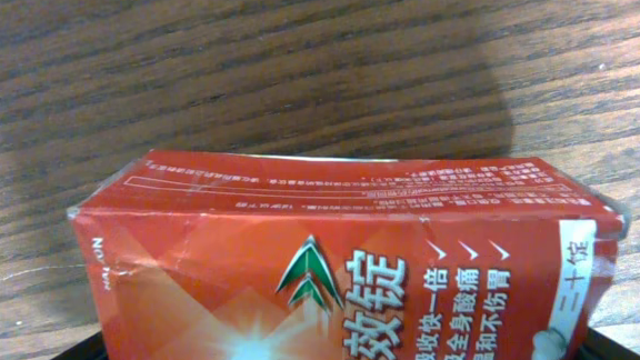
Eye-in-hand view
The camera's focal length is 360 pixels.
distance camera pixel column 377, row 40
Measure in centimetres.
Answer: ~7.8 cm.
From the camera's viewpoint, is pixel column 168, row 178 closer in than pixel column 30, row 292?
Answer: Yes.
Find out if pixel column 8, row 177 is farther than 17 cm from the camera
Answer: No.
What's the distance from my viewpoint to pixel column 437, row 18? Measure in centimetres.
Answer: ~7.6 cm.
